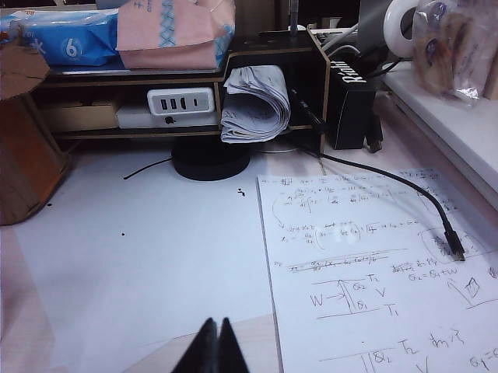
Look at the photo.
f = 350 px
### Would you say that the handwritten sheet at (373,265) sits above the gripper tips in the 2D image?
yes

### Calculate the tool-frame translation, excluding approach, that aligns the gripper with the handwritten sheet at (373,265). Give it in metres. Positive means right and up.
+0.106, -0.130

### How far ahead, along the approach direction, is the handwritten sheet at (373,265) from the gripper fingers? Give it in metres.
0.157

